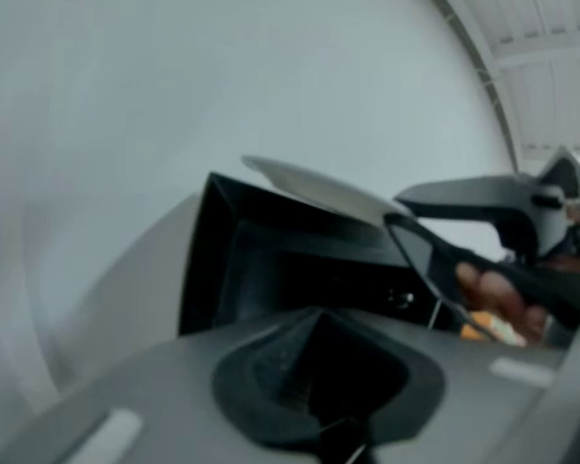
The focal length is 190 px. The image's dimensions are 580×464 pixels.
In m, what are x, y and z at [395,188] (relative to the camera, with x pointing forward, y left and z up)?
(0.648, -0.398, 0.162)

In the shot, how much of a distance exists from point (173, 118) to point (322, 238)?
433mm

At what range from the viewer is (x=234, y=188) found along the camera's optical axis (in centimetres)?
9.5

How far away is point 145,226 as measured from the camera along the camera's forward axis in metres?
0.383

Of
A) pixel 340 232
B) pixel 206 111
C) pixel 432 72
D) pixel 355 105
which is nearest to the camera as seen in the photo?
pixel 340 232

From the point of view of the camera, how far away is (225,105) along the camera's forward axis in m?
0.385

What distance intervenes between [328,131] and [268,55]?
0.867 feet

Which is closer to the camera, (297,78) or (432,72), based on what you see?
(297,78)

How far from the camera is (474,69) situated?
0.846m

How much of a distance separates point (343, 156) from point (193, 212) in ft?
1.420

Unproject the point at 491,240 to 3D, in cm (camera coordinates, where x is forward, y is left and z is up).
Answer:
(124.6, -188.0, -13.7)

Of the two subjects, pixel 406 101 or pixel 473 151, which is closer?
pixel 406 101

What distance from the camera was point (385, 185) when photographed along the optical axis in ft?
2.045

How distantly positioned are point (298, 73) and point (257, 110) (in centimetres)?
16.8

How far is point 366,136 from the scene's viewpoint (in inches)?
21.70

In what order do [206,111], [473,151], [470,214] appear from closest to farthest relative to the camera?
[470,214], [206,111], [473,151]

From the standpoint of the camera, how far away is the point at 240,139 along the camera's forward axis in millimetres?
419

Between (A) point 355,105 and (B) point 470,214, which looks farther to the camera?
(A) point 355,105

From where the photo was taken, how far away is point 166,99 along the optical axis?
33.3 cm

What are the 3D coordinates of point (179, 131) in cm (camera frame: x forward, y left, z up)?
(36.6, 24.6, 21.1)

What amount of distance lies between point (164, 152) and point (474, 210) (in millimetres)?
495

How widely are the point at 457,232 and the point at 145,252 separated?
1441 millimetres

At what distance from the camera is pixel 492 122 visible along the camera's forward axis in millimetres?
1063
